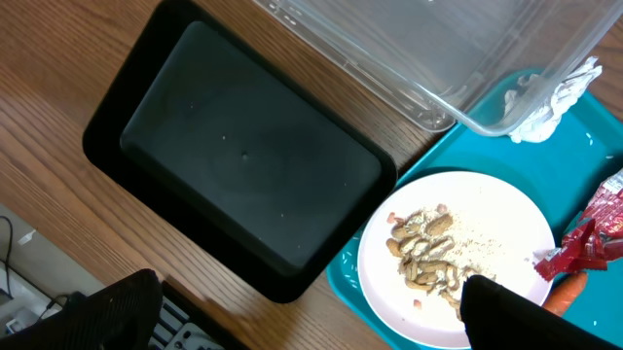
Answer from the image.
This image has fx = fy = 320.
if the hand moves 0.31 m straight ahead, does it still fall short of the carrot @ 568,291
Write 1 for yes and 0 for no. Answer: 0
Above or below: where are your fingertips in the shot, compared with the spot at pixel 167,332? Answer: Above.
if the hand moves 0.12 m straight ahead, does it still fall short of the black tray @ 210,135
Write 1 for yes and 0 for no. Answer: 1
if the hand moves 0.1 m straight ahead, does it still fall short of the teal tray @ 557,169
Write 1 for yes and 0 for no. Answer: 1
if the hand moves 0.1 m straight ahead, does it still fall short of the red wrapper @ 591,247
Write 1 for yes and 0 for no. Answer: 1
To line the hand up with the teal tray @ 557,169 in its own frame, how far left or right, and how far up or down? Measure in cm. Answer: 23.7 cm to the right / 5.6 cm down.
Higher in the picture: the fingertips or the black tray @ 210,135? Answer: The black tray @ 210,135.
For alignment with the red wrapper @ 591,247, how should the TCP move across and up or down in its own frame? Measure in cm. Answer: 25.9 cm to the right / 11.6 cm down.
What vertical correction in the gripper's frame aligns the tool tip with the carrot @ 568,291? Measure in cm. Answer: 16.4 cm down.
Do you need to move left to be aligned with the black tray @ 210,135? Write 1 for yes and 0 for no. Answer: 1
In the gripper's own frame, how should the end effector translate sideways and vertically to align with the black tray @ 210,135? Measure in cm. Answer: 10.8 cm to the left / 3.7 cm down.
